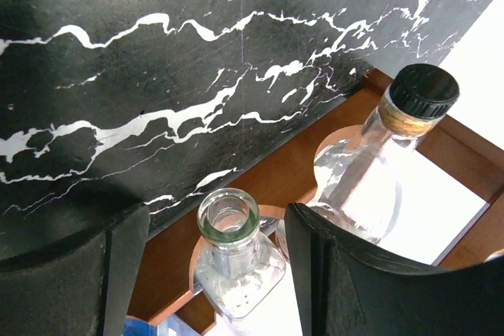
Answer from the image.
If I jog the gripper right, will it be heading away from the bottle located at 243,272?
no
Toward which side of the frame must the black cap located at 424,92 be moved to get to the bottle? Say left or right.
left
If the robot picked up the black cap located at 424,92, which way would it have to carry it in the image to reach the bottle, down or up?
down
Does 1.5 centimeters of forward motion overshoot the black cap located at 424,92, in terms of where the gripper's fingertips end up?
no
